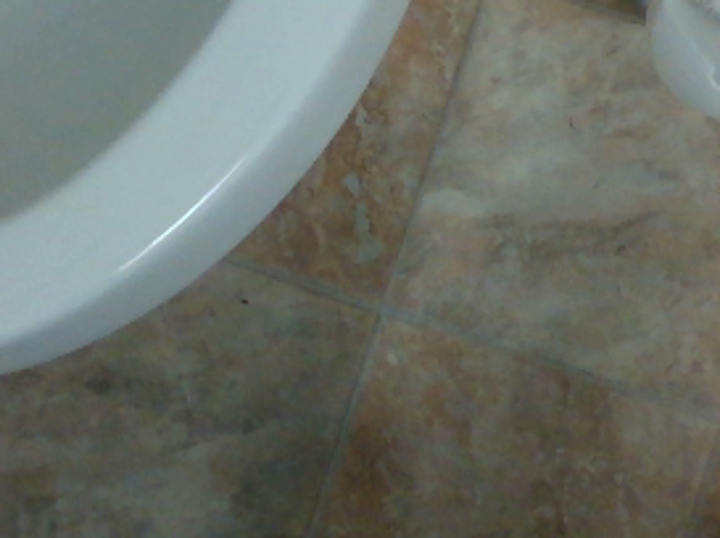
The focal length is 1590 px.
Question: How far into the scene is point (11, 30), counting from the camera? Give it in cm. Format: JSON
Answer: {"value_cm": 66.2}

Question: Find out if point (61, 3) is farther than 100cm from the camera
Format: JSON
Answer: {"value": false}

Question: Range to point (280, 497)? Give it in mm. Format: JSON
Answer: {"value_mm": 904}

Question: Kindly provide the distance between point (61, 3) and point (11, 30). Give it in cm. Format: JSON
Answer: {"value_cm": 2.4}

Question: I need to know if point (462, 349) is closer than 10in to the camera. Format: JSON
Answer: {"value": false}

